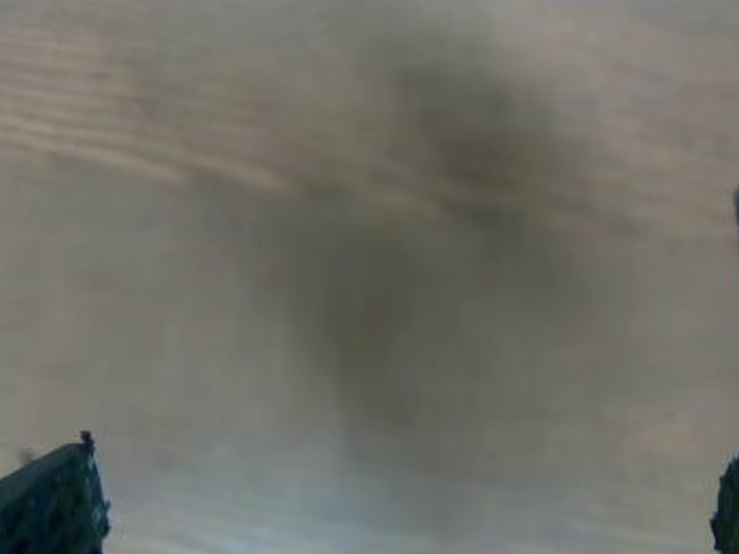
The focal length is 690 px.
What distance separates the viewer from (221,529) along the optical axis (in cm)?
31.3

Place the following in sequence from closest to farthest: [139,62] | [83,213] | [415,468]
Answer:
[415,468], [83,213], [139,62]

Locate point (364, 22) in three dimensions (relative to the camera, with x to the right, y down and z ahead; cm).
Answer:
(-0.3, -14.9, 39.7)

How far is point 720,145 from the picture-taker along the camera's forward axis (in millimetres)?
367

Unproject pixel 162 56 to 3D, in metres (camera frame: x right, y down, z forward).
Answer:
(-0.116, -0.125, 0.392)

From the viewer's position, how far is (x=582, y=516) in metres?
0.309

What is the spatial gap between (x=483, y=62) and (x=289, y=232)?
148 millimetres

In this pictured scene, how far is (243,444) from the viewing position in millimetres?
324

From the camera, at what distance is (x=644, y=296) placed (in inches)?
13.41

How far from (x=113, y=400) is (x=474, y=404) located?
16.9cm

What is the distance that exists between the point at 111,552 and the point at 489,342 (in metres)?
0.193

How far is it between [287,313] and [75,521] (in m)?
0.244

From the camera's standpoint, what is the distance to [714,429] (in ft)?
1.048

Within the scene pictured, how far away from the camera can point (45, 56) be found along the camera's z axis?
0.393 meters

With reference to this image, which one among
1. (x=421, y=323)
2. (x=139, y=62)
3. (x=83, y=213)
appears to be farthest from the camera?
(x=139, y=62)

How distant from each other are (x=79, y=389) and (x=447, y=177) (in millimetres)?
208

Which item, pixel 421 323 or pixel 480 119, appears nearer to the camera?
pixel 421 323

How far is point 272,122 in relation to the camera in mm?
377

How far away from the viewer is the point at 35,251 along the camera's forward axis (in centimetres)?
35.6

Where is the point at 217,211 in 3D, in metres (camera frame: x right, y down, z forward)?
(-0.077, -0.034, 0.361)

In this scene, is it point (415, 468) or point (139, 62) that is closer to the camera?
point (415, 468)

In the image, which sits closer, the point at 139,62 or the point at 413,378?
the point at 413,378
